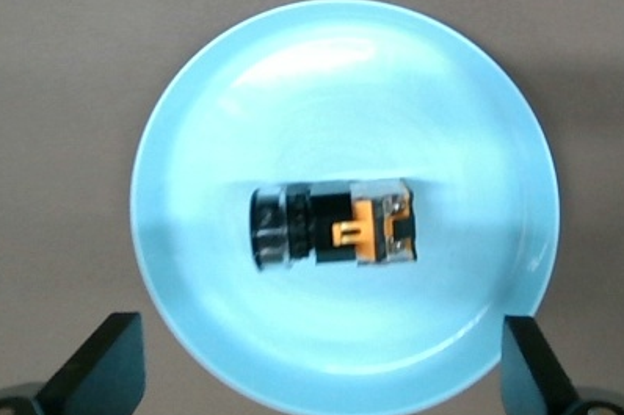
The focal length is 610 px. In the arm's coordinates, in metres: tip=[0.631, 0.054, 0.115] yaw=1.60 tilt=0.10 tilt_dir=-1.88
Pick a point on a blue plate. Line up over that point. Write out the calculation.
Blue plate: at (319, 90)
Where the gripper would land: (354, 263)
Offset right in the picture ≈ -0.017 m
Offset up in the picture ≈ 0.070 m
Picture right, in the arm's axes = (cos(yaw), sin(yaw)) = (cos(1.60), sin(1.60)) = (-0.029, 1.000)
Picture up, in the arm's axes = (-sin(yaw), cos(yaw)) = (-1.000, -0.029)
Move = offset right * picture right + offset up * picture up = -0.017 * (-0.029, 1.000) + 0.070 * (-1.000, -0.029) = (-0.070, -0.019) m
New position = tip + move = (0.631, 0.054) + (-0.070, -0.019) = (0.561, 0.035) m
Distance to move = sqrt((-0.070)^2 + (-0.019)^2) = 0.073 m
Lined up to begin with (within 0.02 m)? 0.073 >= 0.02, so no
